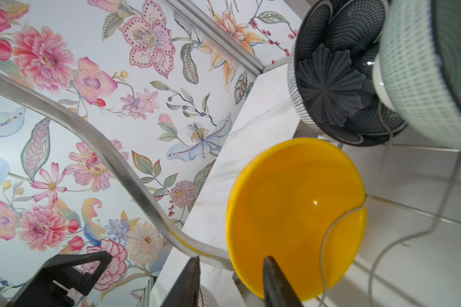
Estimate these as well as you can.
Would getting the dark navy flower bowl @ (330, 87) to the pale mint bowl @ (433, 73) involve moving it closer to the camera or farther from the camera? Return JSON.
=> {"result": "closer"}
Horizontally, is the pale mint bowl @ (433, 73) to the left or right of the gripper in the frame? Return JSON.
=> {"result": "right"}
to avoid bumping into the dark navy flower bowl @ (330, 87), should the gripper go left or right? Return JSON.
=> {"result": "left"}
